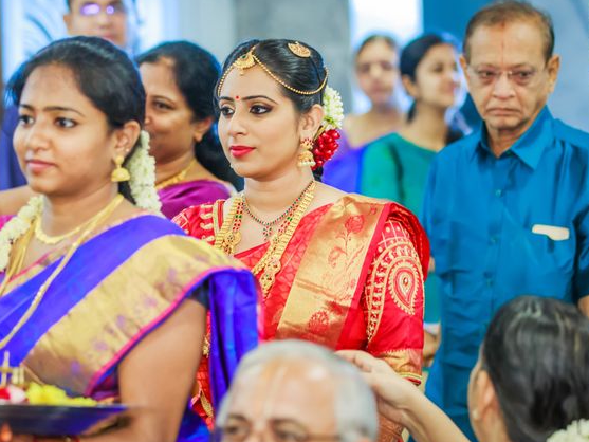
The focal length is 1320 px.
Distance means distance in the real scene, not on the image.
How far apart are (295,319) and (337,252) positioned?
17 centimetres

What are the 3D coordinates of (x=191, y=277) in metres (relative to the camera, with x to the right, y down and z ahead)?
(-0.17, 0.10, 2.23)

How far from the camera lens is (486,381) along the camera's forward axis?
2065 millimetres

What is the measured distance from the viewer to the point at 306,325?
2.79 m

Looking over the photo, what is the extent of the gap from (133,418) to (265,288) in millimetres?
702

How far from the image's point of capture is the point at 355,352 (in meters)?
2.50

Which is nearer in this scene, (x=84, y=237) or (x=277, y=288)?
(x=84, y=237)

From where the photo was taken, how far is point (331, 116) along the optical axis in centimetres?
298

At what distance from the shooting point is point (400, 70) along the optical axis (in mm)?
4878

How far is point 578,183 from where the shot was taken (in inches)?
136

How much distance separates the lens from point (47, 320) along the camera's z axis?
2.24 metres

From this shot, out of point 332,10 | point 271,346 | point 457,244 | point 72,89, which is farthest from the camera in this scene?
point 332,10

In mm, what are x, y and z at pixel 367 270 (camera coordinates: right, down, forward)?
(155, 104, 2819)

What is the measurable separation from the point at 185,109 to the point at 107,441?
1485 millimetres

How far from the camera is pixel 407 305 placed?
2.80m

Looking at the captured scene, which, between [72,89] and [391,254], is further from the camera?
[391,254]

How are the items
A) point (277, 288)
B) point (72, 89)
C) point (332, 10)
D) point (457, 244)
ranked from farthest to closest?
point (332, 10) → point (457, 244) → point (277, 288) → point (72, 89)

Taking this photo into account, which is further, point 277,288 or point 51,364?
point 277,288

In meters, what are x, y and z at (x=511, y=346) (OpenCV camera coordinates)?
(0.33, 0.19, 2.02)

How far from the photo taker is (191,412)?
2371mm

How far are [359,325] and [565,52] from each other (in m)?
4.94

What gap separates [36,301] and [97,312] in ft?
0.40

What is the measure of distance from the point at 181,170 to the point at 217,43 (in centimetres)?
301
